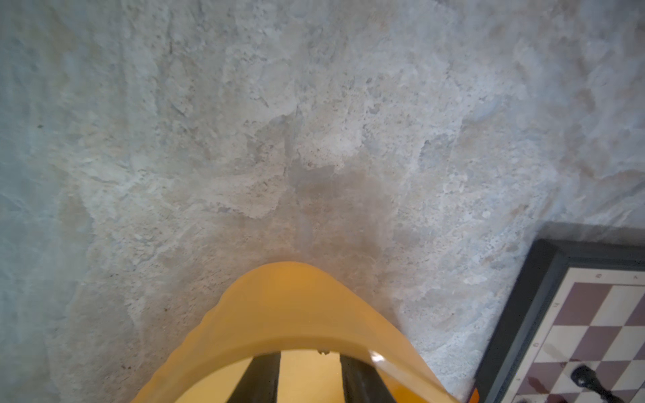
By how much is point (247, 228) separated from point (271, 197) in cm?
2.0

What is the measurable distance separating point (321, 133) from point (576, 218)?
0.582ft

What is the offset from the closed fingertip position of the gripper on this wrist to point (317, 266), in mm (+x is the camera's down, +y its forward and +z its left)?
(-22, 40, -5)

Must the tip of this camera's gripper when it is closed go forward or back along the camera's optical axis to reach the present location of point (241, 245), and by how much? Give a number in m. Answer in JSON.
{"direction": "forward", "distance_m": 0.030}

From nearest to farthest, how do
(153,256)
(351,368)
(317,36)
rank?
1. (351,368)
2. (317,36)
3. (153,256)

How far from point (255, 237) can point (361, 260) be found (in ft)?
0.212

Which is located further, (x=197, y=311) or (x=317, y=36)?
(x=197, y=311)

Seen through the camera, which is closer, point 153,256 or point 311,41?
point 311,41

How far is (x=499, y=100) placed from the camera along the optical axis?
11.8cm

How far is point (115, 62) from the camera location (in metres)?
0.093

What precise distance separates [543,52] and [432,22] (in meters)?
0.062

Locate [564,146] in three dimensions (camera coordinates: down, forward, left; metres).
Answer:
(-0.037, 0.130, -0.147)

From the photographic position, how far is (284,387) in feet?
0.510

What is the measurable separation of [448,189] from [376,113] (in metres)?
0.061

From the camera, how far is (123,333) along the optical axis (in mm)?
131

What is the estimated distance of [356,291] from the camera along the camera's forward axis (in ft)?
0.469

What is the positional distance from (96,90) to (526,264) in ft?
0.842

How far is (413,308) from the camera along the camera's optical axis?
0.154 meters

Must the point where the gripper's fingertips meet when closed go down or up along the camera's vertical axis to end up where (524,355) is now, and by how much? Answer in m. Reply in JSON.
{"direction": "down", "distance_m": 0.041}

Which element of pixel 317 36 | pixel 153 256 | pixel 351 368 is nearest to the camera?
pixel 351 368

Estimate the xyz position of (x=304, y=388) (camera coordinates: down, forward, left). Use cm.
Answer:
(11.5, 15.9, 0.4)

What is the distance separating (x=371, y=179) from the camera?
0.122 meters

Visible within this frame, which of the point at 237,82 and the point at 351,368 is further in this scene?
the point at 237,82

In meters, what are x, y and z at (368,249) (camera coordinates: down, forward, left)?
(0.020, 0.135, -0.034)

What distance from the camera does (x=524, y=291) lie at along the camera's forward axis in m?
0.152

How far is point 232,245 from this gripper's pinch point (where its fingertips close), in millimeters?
62

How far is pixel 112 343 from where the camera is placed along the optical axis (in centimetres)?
13.2
